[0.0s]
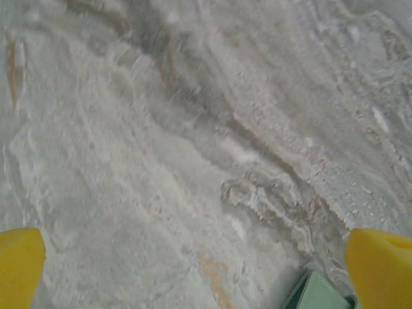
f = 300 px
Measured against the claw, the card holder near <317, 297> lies right.
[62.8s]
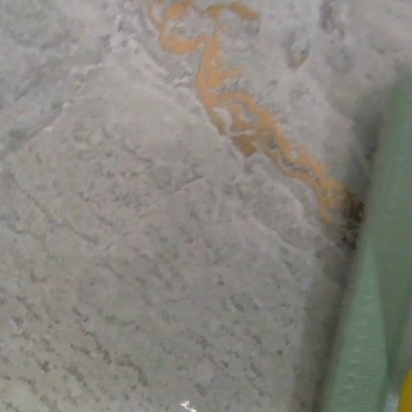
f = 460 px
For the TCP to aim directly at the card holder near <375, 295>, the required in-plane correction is 40 mm right and 20 mm up.
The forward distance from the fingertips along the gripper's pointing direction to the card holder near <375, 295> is 8 mm.
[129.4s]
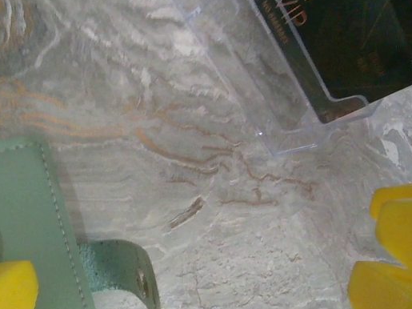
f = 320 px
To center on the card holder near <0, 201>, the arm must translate left.
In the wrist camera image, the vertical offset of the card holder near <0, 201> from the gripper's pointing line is 8 mm up.
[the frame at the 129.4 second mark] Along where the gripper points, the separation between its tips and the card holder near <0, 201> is 29 mm.
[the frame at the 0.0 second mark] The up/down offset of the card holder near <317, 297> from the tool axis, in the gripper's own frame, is 166 mm down.
